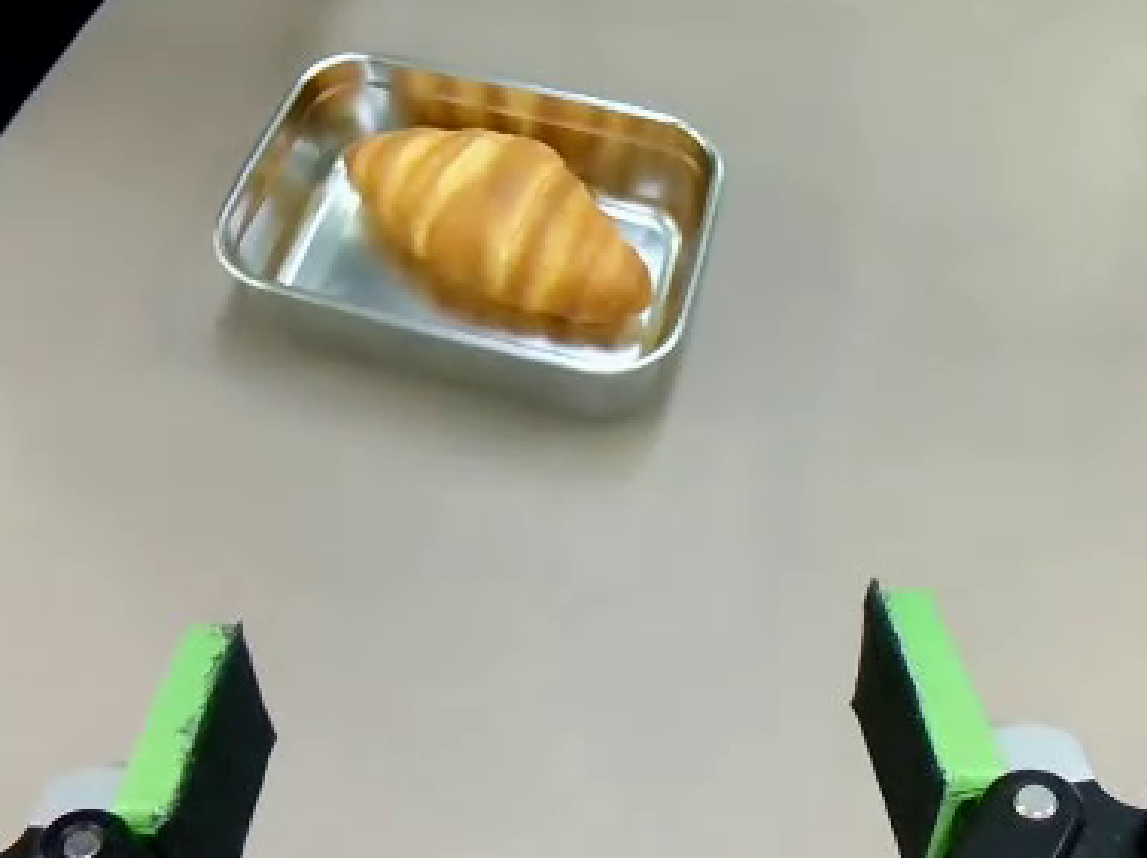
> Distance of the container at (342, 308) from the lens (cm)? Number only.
41.5
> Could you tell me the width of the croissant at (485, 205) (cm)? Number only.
6.8
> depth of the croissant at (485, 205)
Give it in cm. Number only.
43.6
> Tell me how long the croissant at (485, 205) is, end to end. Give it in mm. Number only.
131
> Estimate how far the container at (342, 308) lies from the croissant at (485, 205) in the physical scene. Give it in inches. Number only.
2.8
